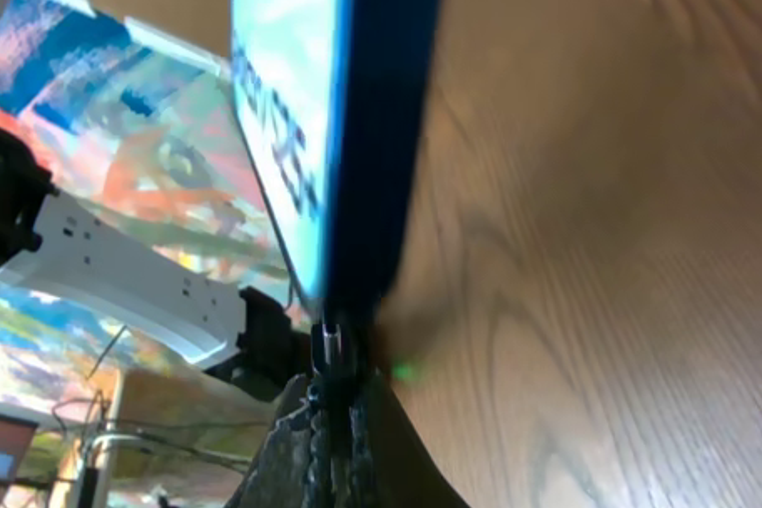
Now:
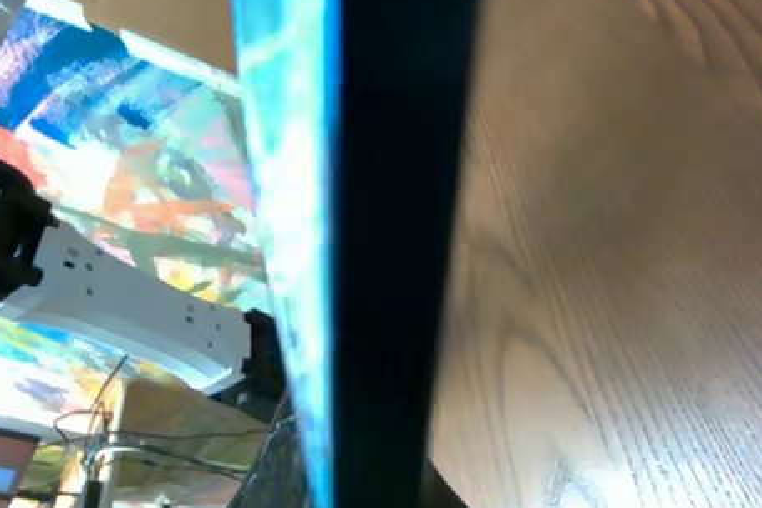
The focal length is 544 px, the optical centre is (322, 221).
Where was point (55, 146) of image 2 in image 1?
[58, 132]
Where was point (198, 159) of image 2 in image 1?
[198, 147]
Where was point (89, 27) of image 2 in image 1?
[93, 13]
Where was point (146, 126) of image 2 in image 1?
[148, 113]
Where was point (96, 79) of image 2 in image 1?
[99, 65]
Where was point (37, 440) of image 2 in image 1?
[35, 426]
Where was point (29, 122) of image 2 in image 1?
[32, 108]
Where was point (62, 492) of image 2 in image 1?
[59, 478]
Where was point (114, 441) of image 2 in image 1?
[111, 429]
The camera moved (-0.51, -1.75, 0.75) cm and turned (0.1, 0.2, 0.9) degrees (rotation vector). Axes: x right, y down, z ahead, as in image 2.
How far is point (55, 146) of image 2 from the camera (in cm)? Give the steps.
Same point in image 1: (58, 132)
Lens distortion: small
With the camera's turn undone = (58, 132) rotated by (-0.1, -0.2, -0.9) degrees = (54, 137)
Parallax in y = 137 - 146 = -9 px, too small to triangulate
Estimated depth ≈ 99.3 cm
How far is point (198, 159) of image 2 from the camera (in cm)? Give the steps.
Same point in image 1: (198, 147)
Lens distortion: small
With the camera's turn undone = (198, 147) rotated by (-0.1, -0.2, -0.9) degrees = (195, 150)
Parallax in y = 150 - 159 = -9 px, too small to triangulate
Estimated depth ≈ 104.7 cm
